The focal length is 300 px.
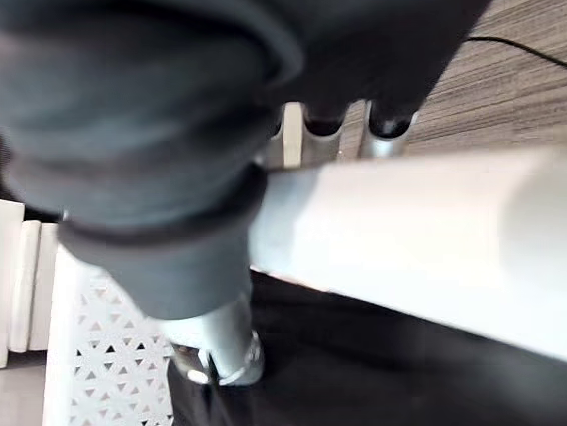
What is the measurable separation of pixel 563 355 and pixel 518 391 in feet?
0.38

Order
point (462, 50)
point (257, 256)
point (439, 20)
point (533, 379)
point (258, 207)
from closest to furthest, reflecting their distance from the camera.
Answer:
point (439, 20) → point (258, 207) → point (257, 256) → point (533, 379) → point (462, 50)

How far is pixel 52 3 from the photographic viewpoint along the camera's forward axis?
3.4 cm

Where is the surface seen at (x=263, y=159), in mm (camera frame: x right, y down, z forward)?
(-5, -13, 77)

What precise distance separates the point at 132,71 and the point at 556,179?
6.7 centimetres

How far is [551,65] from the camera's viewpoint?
514 mm

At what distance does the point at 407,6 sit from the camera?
0.04 metres

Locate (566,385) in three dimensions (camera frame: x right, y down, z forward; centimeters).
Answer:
(12.8, 7.8, 12.6)

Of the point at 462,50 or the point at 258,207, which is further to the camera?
the point at 462,50

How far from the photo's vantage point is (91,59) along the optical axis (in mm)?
38

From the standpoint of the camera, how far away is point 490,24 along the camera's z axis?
60.0 cm

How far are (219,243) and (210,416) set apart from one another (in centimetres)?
9.2

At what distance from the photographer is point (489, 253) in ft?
0.17

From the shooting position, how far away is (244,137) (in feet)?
0.17

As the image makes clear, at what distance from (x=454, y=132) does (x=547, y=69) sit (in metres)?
0.17

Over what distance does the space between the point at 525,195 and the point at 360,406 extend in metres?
0.10

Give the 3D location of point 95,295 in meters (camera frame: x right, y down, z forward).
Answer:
(-0.109, 0.048, 0.173)

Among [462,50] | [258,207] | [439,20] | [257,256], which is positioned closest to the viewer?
[439,20]

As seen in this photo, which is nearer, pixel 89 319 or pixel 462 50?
pixel 89 319

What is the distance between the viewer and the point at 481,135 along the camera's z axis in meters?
0.58

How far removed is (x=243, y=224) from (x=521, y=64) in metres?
0.70

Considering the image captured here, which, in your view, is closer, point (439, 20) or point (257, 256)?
point (439, 20)

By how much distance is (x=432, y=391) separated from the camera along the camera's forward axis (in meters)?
0.12
